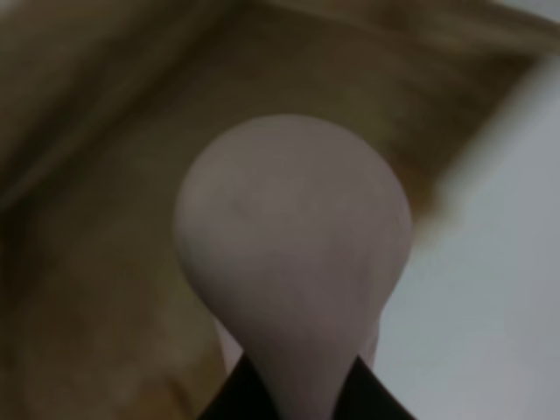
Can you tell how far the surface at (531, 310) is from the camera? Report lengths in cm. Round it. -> 32
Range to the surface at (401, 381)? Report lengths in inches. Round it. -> 13
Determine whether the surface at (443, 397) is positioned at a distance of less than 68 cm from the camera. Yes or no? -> Yes
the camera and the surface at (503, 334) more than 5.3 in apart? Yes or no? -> Yes
